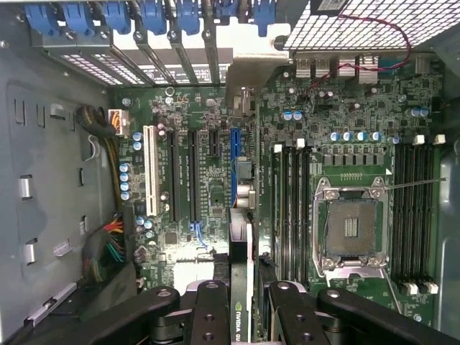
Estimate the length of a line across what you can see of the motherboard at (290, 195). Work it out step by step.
Actual size ≈ 31.3 cm
Endpoints: (122, 197), (436, 194)
Size in pixels = √((436 - 122)² + (197 - 194)²) = 314 px
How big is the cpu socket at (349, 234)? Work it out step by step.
Actual size ≈ 8.9 cm
Endpoints: (349, 186), (349, 275)
Size in pixels = 275 - 186 = 89 px
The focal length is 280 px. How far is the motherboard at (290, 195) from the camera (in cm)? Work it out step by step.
Depth = focal length · actual size / size in pixels = 280 · 31.3 / 314 = 27.9 cm
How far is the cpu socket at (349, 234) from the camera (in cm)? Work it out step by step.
Depth = focal length · actual size / size in pixels = 280 · 8.9 / 89 = 28.0 cm
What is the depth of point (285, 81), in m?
0.272
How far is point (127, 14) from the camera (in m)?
0.156
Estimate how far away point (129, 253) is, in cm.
26.9
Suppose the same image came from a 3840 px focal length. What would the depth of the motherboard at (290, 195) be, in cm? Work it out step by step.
Depth = focal length · actual size / size in pixels = 3840 · 31.3 / 314 = 382.8 cm
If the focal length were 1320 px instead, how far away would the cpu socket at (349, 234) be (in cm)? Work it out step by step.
Depth = focal length · actual size / size in pixels = 1320 · 8.9 / 89 = 132.0 cm
